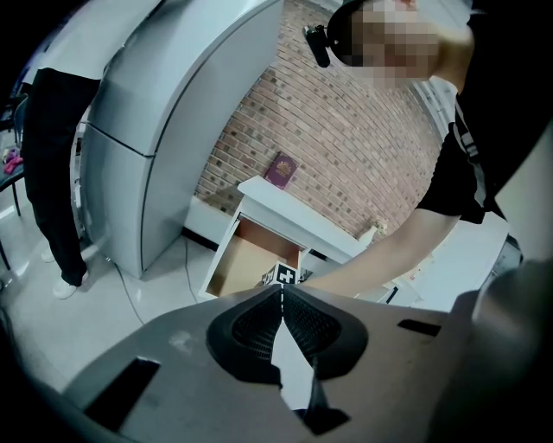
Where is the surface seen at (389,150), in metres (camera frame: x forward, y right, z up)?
(0.852, 0.955, 0.609)

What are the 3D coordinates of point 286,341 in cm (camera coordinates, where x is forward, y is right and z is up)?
(68.7, 5.0, -79.5)

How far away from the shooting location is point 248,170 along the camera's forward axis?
0.86 m

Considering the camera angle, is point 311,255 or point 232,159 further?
point 311,255

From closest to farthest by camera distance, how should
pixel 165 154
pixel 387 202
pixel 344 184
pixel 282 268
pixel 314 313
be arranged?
1. pixel 314 313
2. pixel 282 268
3. pixel 165 154
4. pixel 344 184
5. pixel 387 202

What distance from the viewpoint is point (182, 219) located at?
2.757 feet

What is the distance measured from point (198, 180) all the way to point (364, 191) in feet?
4.22

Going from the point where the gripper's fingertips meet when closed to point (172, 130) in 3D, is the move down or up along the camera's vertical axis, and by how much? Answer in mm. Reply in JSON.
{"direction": "up", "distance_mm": 365}

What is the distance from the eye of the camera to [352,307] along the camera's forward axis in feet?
0.19

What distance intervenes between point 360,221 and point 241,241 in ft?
3.55

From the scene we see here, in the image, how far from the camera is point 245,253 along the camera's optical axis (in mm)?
512

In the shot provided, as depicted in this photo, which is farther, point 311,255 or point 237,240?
point 311,255

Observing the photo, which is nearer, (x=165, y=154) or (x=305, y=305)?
(x=305, y=305)

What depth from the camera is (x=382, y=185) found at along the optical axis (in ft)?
3.20

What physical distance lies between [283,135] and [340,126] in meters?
0.42

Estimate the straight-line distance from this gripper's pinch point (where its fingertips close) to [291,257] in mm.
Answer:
458

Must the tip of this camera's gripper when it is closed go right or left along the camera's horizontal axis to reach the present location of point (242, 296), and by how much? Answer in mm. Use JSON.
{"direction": "left", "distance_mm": 32}

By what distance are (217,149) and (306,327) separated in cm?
100.0

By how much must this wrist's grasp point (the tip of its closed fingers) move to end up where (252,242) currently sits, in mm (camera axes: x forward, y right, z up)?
(440, -120, -38)

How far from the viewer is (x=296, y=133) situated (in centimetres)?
78.4

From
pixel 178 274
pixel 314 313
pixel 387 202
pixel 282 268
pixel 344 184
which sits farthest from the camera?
pixel 387 202

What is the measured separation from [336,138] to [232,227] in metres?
0.92

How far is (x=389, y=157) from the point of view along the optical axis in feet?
2.88

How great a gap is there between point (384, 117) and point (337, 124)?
48.6 centimetres

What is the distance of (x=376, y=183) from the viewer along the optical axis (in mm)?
965

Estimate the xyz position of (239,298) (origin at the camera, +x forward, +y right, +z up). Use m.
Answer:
(0.072, -0.024, -0.048)

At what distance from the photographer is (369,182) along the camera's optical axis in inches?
37.63
